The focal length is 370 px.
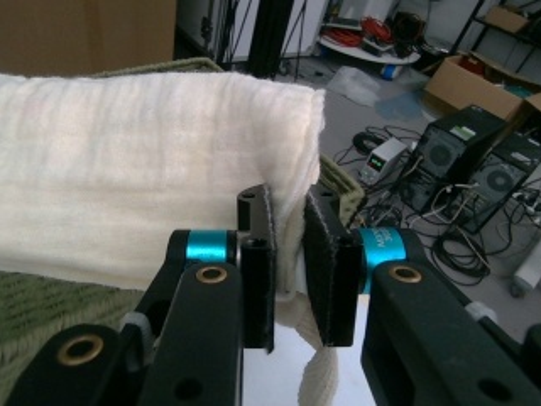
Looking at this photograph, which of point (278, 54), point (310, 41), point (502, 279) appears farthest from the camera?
point (310, 41)

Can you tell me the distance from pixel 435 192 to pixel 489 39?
1.887 m

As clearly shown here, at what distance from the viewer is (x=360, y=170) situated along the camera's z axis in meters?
1.759

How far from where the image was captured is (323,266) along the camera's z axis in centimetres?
8.4

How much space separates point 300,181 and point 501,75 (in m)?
2.781

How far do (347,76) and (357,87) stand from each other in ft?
0.318

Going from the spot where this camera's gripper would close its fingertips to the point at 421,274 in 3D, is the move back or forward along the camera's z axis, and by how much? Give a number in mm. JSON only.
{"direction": "back", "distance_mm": 43}

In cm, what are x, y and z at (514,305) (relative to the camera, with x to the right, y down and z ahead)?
(86.6, 36.4, 135.8)

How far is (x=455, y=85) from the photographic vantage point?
2251mm

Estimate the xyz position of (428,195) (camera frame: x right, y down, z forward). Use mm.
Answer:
(638, -31, 1532)

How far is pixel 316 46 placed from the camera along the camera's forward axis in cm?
259.4

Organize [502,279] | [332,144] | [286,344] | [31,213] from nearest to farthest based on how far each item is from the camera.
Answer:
[31,213], [286,344], [502,279], [332,144]

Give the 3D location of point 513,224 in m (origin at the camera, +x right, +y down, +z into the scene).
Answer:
(1.082, 0.095, 1.708)

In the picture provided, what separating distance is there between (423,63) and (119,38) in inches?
87.63

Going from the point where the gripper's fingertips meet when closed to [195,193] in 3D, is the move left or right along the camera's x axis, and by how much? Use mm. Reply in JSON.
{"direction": "left", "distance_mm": 28}

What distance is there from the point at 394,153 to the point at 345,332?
1.611 meters

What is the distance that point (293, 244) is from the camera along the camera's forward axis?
0.330 ft

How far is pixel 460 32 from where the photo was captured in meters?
2.689

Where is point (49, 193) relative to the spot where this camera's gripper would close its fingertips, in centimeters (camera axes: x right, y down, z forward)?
(-8.5, -1.0, 2.1)

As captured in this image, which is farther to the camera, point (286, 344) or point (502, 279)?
point (502, 279)

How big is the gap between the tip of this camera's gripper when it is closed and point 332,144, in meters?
1.816

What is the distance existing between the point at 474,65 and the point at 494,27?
1.238ft

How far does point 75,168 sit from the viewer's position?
0.440 ft

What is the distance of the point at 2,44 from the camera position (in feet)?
4.201

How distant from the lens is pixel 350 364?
0.327 m

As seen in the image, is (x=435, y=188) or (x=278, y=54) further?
(x=435, y=188)

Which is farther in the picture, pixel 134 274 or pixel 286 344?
pixel 286 344
